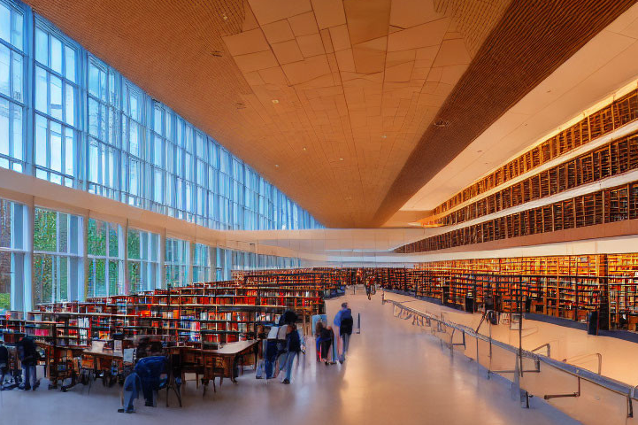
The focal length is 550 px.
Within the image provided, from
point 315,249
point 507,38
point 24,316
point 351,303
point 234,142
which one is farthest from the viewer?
point 315,249

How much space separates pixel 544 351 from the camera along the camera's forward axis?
27.5 feet

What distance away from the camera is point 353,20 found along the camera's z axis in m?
7.94

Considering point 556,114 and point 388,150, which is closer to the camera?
point 556,114

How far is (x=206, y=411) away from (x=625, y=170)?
1066 centimetres

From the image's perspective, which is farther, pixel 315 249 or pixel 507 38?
pixel 315 249

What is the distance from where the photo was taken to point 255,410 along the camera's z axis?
20.6 ft

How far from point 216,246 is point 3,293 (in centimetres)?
1319

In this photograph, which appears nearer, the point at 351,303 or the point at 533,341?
the point at 533,341

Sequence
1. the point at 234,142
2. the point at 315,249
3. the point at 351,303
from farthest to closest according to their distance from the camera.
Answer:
the point at 315,249 → the point at 351,303 → the point at 234,142

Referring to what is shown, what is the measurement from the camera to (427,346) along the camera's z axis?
11320 millimetres

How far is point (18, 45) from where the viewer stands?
13214 millimetres

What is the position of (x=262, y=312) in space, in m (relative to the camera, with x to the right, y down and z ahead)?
(-1.05, 1.86, 10.38)

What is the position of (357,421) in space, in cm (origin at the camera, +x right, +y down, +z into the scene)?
(42, 219, 580)

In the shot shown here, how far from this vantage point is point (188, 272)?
23.6 metres

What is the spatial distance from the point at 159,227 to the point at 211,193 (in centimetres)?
575

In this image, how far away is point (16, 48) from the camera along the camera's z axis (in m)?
13.1

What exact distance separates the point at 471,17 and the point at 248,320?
659 centimetres

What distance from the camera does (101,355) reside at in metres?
7.27

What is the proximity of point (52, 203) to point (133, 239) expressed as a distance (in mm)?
5134

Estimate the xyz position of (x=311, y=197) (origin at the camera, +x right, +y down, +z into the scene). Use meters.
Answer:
(-0.43, -0.90, 31.23)

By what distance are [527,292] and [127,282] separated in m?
13.3

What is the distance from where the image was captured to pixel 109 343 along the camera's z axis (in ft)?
25.0
